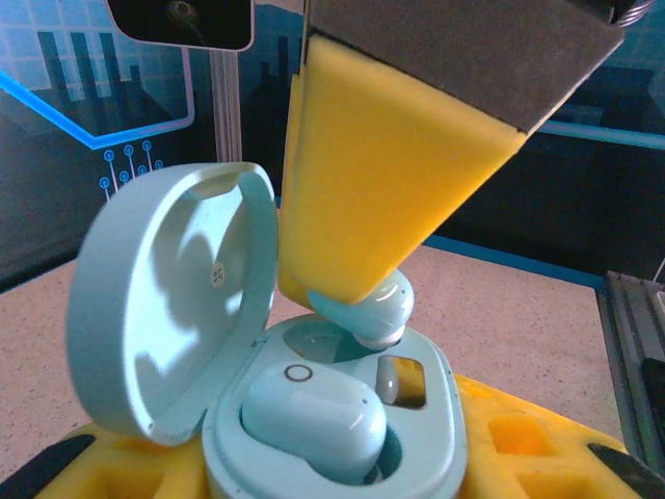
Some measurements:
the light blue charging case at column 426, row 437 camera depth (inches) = 2.2
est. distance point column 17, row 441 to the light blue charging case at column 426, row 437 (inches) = 16.5
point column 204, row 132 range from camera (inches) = 31.3
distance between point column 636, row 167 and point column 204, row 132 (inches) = 28.7
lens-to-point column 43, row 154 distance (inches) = 21.3
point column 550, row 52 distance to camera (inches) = 2.4
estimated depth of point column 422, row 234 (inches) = 2.4
